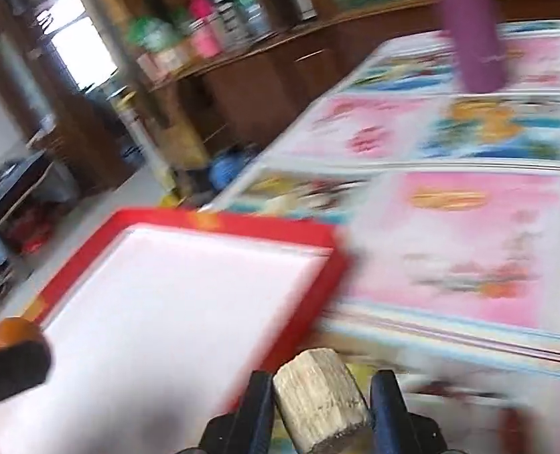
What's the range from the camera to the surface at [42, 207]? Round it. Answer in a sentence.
It's 3.8 m away.
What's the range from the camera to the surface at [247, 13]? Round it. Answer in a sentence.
It's 1.6 m away.
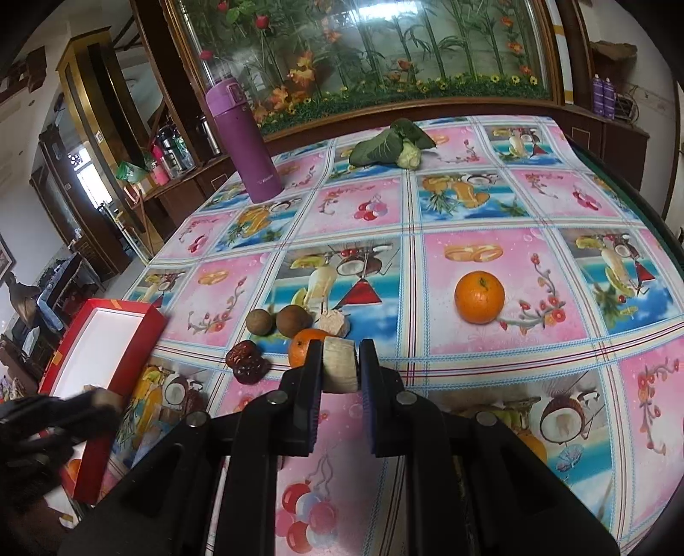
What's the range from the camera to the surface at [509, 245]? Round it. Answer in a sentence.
It's 0.2 m away.
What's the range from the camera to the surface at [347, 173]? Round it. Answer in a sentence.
It's 0.4 m away.
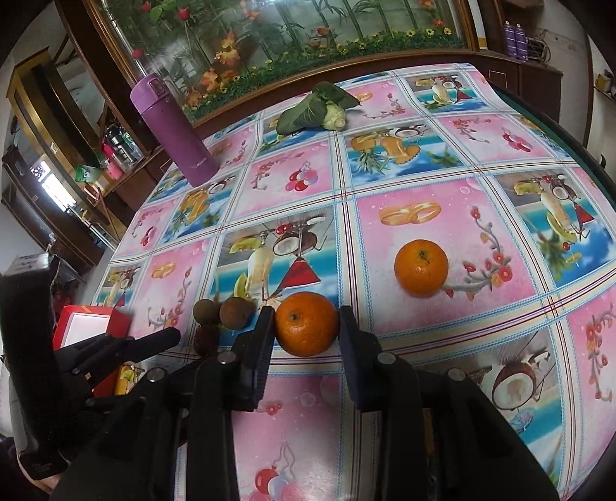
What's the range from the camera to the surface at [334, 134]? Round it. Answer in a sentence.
It's 0.3 m away.
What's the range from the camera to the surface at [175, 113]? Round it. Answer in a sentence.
It's 0.3 m away.
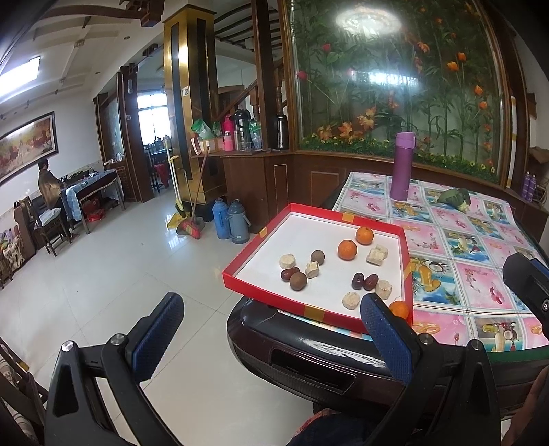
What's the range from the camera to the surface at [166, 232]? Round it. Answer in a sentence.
It's 2.2 m away.
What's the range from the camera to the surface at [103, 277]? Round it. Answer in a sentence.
It's 1.5 m away.
